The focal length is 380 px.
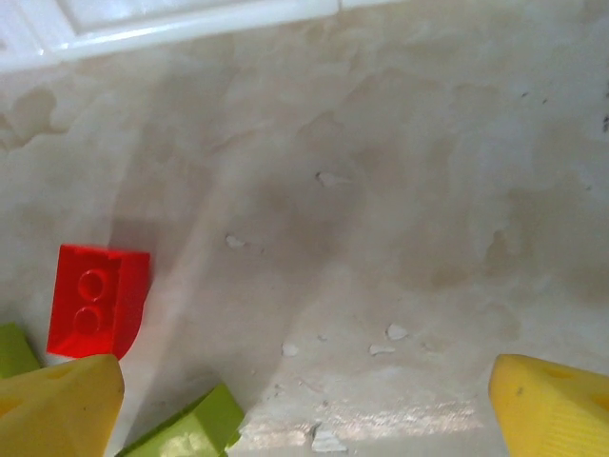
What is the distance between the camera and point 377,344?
16.2 cm

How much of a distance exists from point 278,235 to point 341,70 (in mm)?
79

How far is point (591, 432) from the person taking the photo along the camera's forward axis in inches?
2.48

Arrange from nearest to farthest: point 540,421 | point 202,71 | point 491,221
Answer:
1. point 540,421
2. point 491,221
3. point 202,71

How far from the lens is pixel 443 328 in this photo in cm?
15.8

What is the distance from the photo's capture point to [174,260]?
0.18 m

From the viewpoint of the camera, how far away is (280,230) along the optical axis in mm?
170

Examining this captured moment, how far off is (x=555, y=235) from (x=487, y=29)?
0.09 meters

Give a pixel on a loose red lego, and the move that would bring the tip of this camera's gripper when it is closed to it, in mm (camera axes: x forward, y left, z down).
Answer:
[96, 301], offset (67, 90, -6)

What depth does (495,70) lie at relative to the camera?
0.16 m

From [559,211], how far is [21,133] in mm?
259

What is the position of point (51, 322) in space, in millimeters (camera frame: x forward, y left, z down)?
(160, 109, 39)

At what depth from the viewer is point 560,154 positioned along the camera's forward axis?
6.03 inches

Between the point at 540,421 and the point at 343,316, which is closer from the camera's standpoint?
the point at 540,421

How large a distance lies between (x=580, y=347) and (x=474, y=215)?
6.8 centimetres

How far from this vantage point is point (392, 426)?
0.16 m

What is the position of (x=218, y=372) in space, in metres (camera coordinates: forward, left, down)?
(0.173, 0.040, 0.065)

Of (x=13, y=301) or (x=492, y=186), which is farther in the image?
(x=13, y=301)
